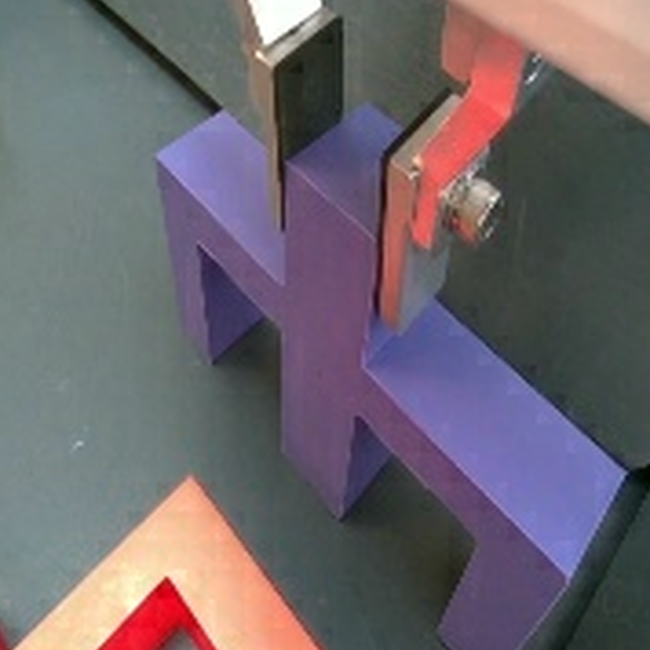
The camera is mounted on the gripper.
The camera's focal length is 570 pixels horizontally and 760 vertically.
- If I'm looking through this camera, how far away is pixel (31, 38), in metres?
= 0.343
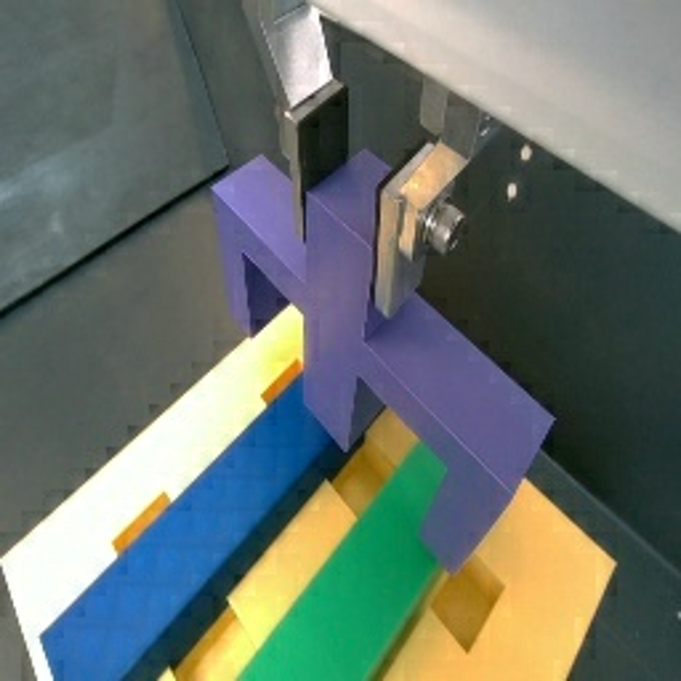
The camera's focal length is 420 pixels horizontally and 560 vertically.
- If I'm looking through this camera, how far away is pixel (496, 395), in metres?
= 0.146
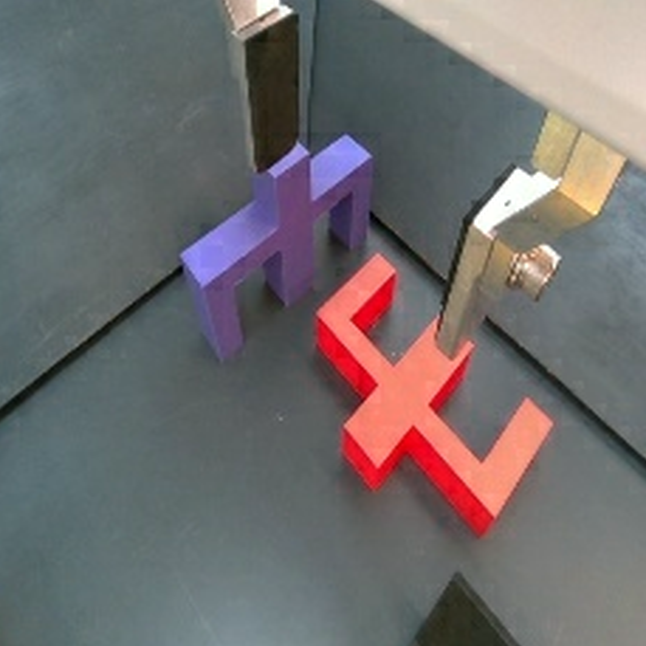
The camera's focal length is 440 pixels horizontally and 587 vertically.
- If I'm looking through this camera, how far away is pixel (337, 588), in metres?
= 0.268
